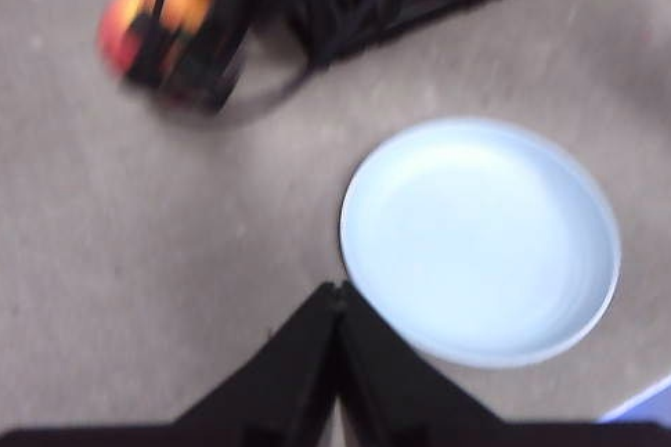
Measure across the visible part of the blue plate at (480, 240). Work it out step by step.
Physical span ≈ 19.7 cm
Edges: (384, 144), (579, 339)
Span in pixels = √((579 - 384)² + (339 - 144)²) = 276 px
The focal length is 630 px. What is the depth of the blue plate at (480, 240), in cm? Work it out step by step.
Depth = focal length · physical span / span in pixels = 630 · 19.7 / 276 = 45.0 cm
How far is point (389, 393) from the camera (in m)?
0.085
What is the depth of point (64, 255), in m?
0.469
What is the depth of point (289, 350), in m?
0.098
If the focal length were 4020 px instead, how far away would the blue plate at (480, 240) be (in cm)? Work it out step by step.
Depth = focal length · physical span / span in pixels = 4020 · 19.7 / 276 = 286.9 cm
